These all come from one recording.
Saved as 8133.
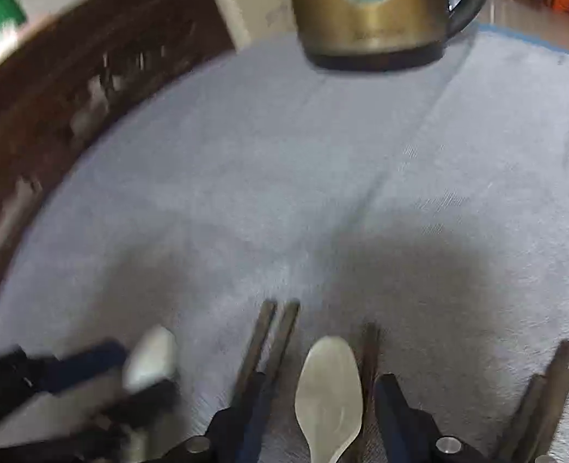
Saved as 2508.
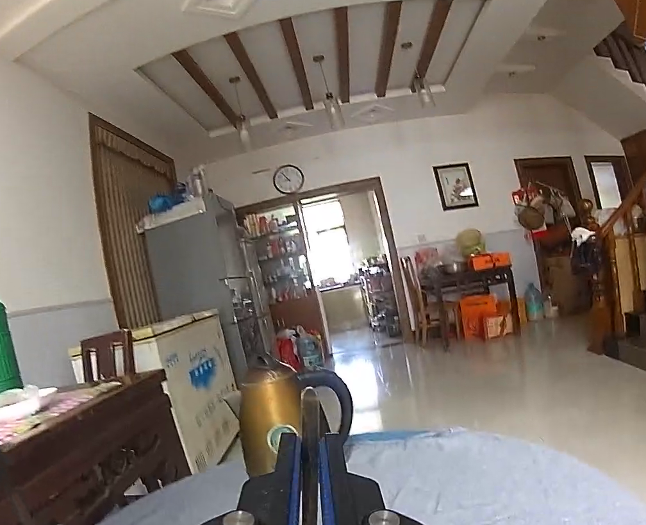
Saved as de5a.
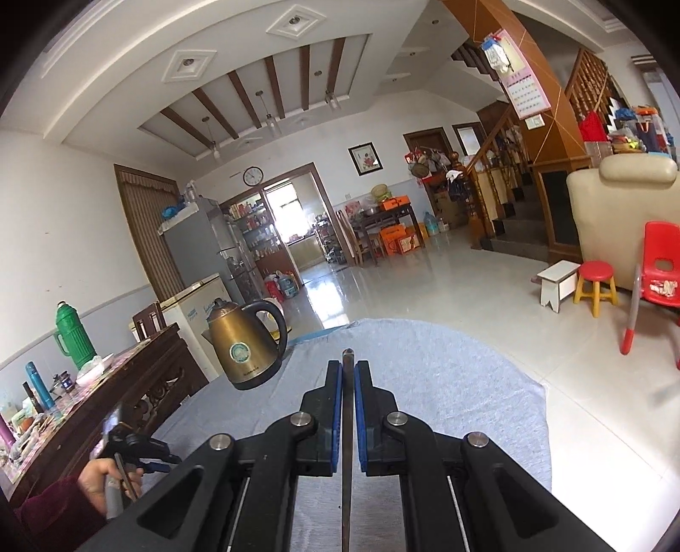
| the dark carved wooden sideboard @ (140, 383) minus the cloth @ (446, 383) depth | 20.8 cm |
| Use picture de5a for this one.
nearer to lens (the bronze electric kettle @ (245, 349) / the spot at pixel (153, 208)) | the bronze electric kettle @ (245, 349) |
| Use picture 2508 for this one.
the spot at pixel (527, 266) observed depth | 454.6 cm |
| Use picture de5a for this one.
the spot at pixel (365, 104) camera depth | 373.4 cm |
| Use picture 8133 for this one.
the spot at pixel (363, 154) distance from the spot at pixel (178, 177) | 14.5 cm |
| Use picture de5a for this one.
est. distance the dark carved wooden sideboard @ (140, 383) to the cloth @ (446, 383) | 83.4 cm |
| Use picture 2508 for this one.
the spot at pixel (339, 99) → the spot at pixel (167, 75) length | 186.5 cm |
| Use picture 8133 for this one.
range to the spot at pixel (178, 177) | 26.2 cm |
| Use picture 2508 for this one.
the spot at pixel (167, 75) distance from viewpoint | 273.1 cm |
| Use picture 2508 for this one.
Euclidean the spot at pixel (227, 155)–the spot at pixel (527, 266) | 399.6 cm |
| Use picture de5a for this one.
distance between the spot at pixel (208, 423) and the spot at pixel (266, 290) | 365.0 cm |
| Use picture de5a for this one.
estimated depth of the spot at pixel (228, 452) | 7.2 cm |
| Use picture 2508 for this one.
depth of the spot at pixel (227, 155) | 473.6 cm |
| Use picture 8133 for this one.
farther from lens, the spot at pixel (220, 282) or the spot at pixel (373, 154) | the spot at pixel (373, 154) |
